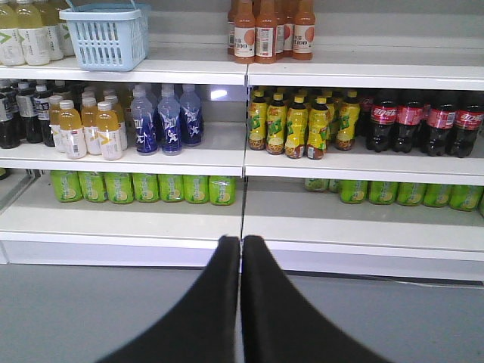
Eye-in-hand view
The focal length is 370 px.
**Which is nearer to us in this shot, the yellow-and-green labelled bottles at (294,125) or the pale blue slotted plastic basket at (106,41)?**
The pale blue slotted plastic basket is nearer the lens.

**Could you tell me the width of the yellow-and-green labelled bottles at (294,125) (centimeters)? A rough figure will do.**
6 centimeters, roughly.

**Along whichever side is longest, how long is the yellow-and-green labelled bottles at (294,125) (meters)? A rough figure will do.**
Looks like 0.21 meters.

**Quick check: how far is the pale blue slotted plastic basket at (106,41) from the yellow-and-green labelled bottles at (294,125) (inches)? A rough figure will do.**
approx 23 inches

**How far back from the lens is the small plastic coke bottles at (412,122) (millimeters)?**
Roughly 1227 millimeters.

